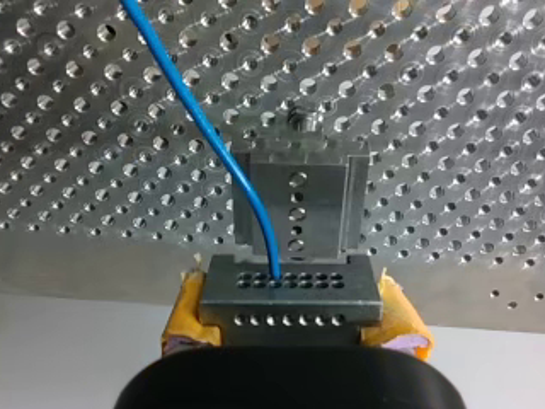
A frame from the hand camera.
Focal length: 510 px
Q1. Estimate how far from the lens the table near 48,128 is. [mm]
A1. About 293 mm.

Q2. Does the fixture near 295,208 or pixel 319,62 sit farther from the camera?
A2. It's pixel 319,62.

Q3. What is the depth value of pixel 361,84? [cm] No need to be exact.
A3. I'd estimate 26 cm.

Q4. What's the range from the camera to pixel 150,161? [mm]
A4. About 301 mm from the camera.

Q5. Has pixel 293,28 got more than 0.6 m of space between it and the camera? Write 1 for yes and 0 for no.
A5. 0

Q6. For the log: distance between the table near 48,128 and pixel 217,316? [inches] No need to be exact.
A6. About 9 in apart.

